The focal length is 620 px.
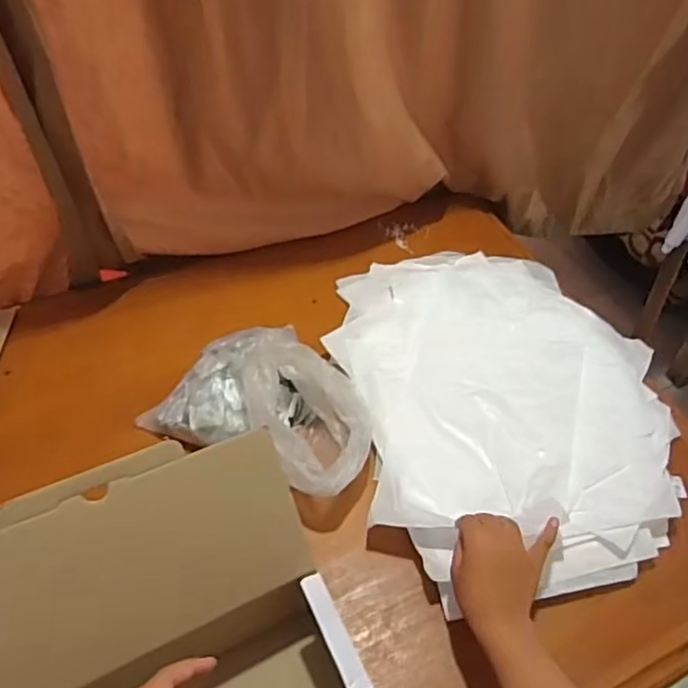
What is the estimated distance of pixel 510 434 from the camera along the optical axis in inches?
29.38

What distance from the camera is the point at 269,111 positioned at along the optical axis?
0.804 metres

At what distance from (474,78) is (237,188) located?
382 millimetres

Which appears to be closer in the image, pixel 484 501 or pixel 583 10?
pixel 484 501

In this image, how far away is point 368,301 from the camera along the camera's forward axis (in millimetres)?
906

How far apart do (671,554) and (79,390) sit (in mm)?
731

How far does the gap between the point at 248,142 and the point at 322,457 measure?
0.431m

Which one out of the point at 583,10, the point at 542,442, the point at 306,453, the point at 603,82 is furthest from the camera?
the point at 603,82

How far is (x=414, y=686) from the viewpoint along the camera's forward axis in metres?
0.591

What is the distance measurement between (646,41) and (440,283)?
484 millimetres

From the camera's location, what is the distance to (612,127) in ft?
3.365

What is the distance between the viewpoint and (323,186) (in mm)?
918

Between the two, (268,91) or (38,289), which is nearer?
(268,91)

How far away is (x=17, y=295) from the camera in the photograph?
960mm

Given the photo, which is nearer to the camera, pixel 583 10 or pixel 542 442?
pixel 542 442

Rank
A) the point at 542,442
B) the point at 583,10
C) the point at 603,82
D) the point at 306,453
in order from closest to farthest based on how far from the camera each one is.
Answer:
the point at 306,453 < the point at 542,442 < the point at 583,10 < the point at 603,82

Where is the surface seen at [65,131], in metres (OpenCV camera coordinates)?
(-0.301, -0.234, 0.713)

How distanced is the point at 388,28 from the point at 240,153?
254 millimetres

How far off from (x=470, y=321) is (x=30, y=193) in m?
0.582

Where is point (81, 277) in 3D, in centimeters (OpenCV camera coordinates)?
(-37.9, -9.8, 95.1)

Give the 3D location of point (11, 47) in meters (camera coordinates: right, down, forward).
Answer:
(-0.325, -0.294, 0.646)

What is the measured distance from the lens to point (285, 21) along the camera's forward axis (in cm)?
70.9

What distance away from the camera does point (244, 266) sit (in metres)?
0.990
